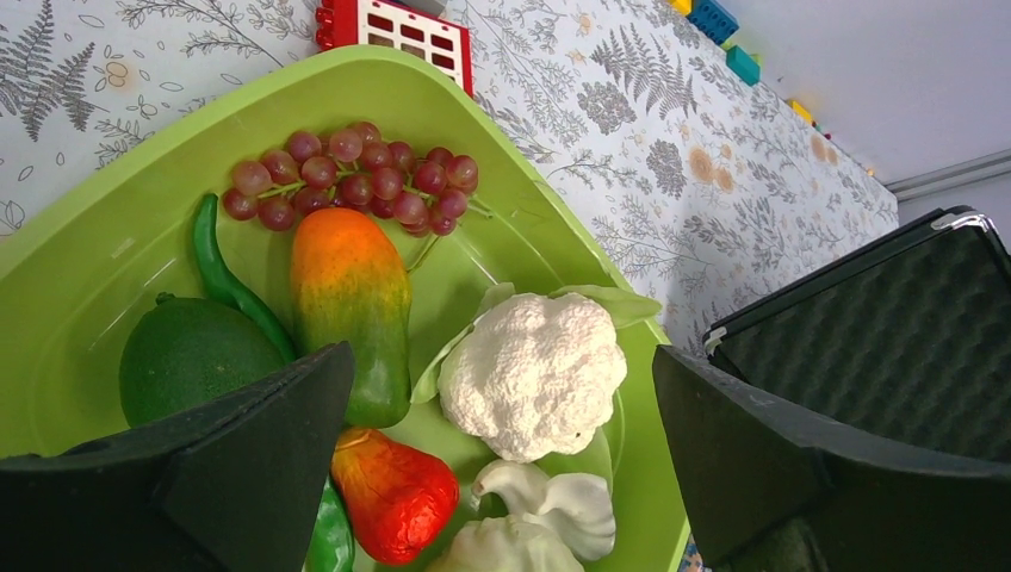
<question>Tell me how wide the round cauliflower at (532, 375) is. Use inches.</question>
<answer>around 3.7 inches</answer>
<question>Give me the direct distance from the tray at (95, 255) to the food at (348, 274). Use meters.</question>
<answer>around 0.104 meters</answer>
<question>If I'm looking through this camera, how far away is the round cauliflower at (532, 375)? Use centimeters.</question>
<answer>around 28.2 centimeters</answer>
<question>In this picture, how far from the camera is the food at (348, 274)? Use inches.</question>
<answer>around 10.1 inches</answer>
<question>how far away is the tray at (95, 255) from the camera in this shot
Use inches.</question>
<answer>around 8.4 inches</answer>
